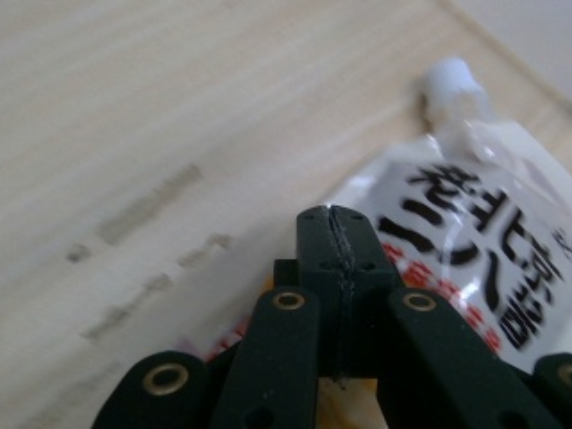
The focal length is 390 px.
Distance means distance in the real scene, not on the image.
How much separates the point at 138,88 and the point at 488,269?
0.444ft

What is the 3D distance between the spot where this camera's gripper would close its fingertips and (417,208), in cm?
2.9

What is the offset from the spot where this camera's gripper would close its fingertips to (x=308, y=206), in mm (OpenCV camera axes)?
(-4, -10, 22)

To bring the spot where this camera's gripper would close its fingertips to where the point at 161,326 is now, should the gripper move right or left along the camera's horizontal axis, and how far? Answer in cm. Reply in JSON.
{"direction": "left", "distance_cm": 5.0}

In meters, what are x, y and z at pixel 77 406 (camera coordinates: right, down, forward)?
(-0.059, 0.055, 0.111)

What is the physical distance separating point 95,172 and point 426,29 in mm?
147

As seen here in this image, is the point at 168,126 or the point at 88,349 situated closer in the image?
the point at 88,349

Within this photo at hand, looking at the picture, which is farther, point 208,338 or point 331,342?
point 208,338

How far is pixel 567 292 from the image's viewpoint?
0.114 metres

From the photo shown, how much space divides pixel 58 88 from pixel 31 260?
66mm

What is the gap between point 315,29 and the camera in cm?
16.2

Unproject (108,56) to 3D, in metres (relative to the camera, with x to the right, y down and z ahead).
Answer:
(-0.069, -0.062, 0.152)

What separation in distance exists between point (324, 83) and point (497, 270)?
9.3 centimetres

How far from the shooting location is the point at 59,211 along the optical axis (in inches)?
5.11

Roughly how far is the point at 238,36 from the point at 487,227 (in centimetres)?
11.9

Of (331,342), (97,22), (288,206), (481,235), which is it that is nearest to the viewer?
(331,342)

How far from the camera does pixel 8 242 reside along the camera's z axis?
0.125 m

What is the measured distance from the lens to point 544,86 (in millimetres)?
160

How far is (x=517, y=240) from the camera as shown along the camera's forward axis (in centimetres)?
11.4

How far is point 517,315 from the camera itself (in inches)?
4.06

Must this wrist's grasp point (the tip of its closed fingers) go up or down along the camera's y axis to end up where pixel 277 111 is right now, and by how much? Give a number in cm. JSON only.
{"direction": "up", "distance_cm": 4.7}

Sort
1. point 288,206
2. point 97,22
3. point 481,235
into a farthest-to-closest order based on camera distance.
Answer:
point 97,22
point 288,206
point 481,235

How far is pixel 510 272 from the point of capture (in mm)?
108

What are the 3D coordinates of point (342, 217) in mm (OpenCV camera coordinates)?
(14, 1, 98)

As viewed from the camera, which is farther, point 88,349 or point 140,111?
point 140,111

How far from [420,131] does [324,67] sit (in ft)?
0.152

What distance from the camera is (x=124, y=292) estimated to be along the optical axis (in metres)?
0.122
